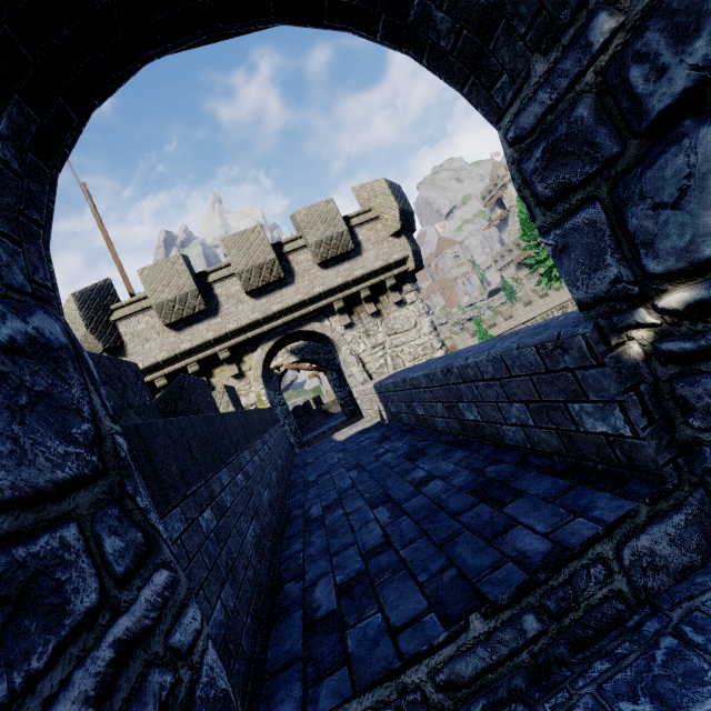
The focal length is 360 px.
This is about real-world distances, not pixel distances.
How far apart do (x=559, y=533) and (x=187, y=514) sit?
2.26 meters

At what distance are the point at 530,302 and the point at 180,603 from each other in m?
59.8

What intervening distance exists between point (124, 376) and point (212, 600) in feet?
8.70

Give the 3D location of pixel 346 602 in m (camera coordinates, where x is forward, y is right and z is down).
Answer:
(2.47, -0.07, 1.72)

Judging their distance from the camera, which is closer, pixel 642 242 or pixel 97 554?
pixel 97 554

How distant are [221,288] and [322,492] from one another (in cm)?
812

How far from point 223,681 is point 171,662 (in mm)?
463

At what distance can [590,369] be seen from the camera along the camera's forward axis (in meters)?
2.24

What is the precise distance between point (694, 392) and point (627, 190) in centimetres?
113

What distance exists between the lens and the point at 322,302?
38.5ft

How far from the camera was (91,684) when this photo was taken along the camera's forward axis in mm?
1044

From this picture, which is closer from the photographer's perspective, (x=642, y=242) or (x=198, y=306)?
(x=642, y=242)

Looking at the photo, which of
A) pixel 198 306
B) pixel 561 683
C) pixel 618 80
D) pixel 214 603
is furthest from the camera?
pixel 198 306

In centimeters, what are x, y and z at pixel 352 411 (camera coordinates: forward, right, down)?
(1956, -15, 309)

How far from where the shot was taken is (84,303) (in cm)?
1027

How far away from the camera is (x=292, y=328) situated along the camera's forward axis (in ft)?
38.8

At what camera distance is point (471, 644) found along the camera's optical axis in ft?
5.88

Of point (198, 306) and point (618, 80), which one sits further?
point (198, 306)

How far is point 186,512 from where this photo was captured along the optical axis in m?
2.21

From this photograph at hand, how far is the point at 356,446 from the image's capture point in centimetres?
794

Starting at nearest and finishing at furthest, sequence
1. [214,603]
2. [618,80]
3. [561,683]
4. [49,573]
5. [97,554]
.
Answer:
[49,573], [97,554], [618,80], [561,683], [214,603]

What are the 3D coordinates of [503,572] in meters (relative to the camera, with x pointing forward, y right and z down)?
(2.00, 0.84, 1.22)

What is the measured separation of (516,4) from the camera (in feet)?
6.00
